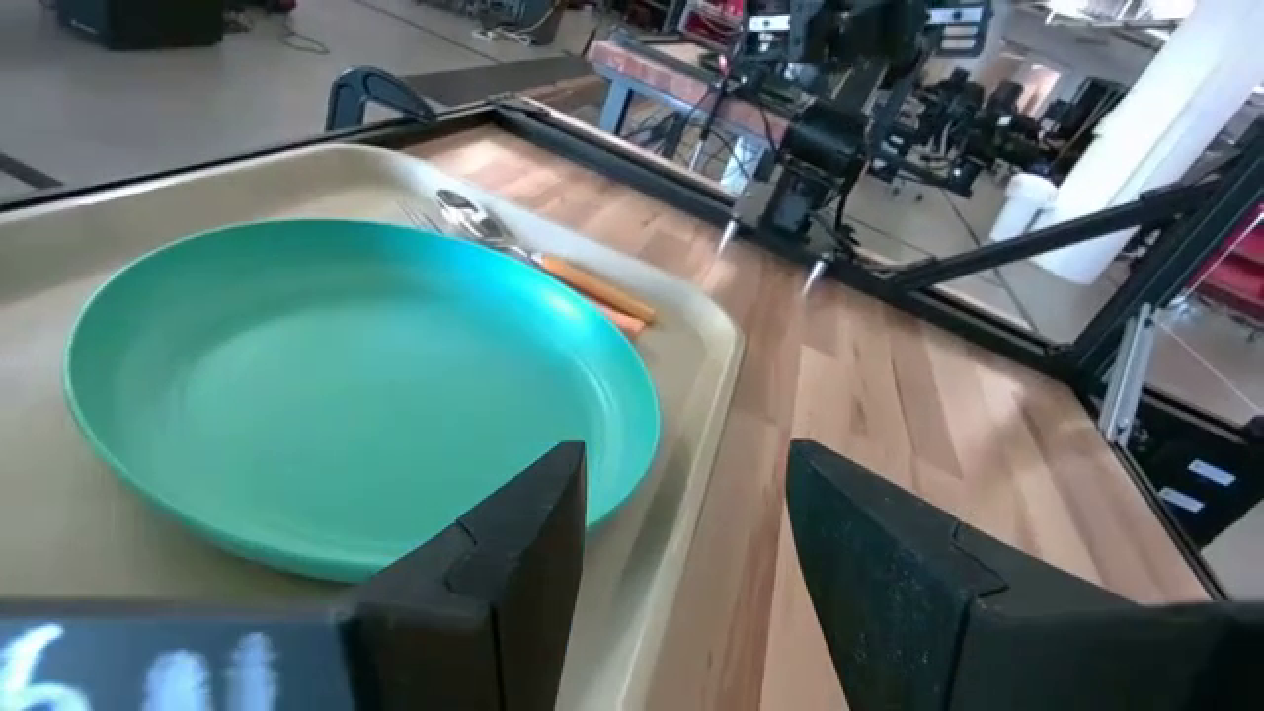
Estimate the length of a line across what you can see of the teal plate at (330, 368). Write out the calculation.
Actual size ≈ 23.2 cm
Edges: (70, 401), (656, 401)
Size in pixels = 656 − 70 = 586 px
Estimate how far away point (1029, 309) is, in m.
3.171
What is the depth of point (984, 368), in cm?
66.5
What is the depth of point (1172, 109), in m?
3.469
